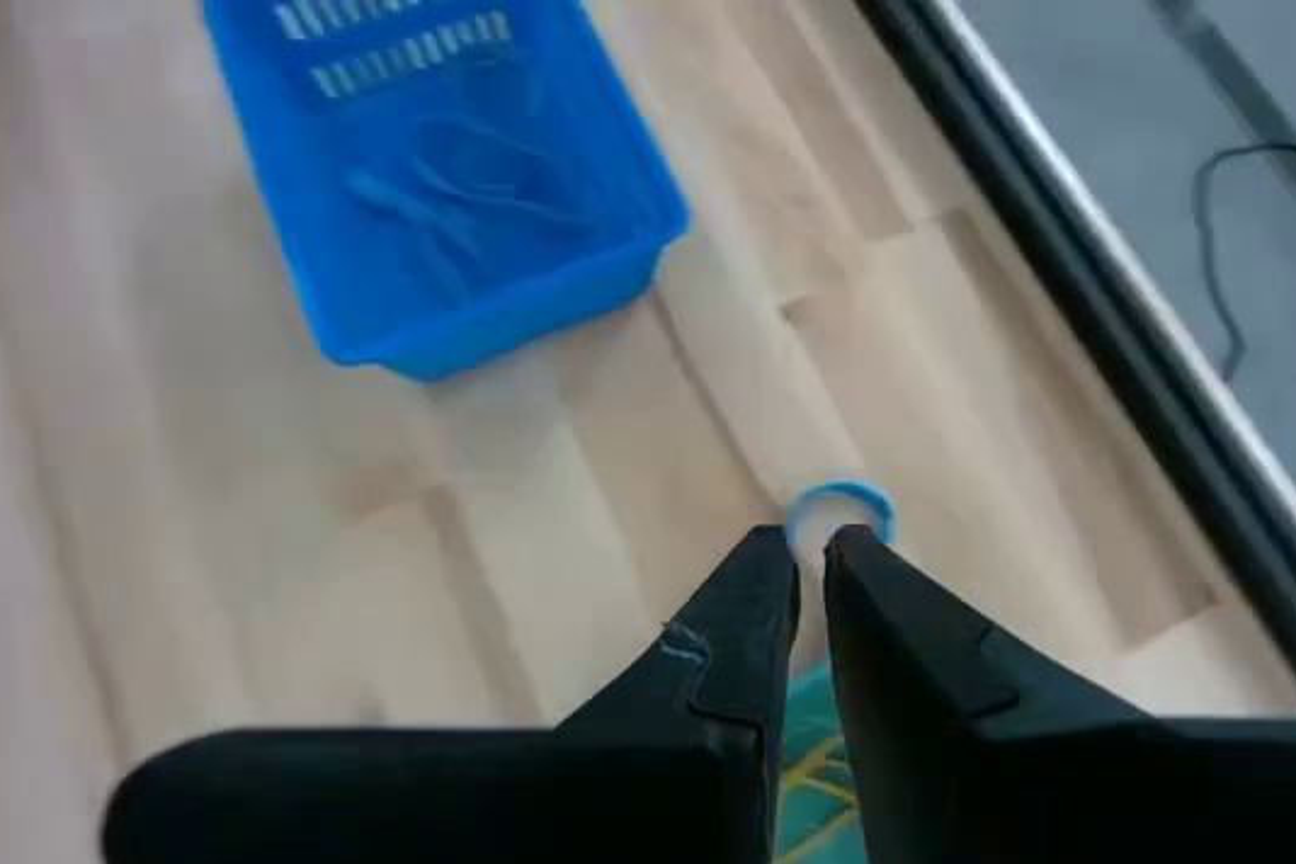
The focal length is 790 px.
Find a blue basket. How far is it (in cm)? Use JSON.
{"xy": [474, 202], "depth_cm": 29.8}
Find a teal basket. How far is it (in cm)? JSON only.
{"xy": [831, 816], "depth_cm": 23.8}
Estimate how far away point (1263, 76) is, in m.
1.426
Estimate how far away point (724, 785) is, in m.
0.035
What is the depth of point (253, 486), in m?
0.263
